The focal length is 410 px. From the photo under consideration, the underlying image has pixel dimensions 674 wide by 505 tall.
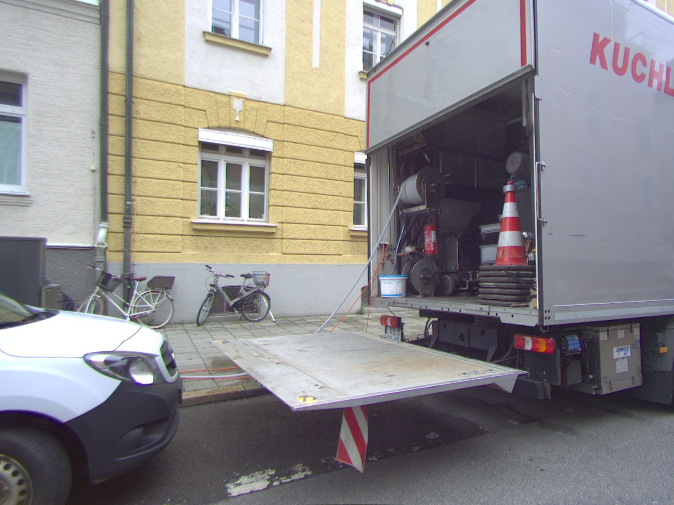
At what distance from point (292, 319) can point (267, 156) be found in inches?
138

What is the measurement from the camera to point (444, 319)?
178 inches

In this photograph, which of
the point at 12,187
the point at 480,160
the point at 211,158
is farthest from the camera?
the point at 211,158

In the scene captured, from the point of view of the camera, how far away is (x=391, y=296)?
482cm

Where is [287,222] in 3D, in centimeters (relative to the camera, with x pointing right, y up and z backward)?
(-112, 65, -949)

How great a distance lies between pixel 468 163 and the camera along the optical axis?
5372 millimetres

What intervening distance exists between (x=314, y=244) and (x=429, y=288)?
4.98 m

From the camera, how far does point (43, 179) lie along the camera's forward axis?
760cm

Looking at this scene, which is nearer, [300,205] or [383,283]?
[383,283]

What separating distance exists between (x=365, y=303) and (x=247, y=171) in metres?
5.79

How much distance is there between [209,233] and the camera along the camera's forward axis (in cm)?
881

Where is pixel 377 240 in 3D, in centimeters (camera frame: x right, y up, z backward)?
(52, 14, -527)

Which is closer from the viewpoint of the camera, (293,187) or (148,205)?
(148,205)

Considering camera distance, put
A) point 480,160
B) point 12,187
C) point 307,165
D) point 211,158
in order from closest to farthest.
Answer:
point 480,160
point 12,187
point 211,158
point 307,165

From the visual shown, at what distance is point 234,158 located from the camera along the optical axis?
9.22 m

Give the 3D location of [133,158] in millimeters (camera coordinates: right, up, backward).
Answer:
(-3883, 1736, -8153)

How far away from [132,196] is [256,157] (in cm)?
266

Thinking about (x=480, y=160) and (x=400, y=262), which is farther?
(x=480, y=160)

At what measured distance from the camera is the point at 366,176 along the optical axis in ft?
17.2

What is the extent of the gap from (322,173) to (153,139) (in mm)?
3611

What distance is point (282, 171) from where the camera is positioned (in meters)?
9.46

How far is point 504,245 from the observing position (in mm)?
3489

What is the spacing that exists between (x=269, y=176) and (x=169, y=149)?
2079 millimetres
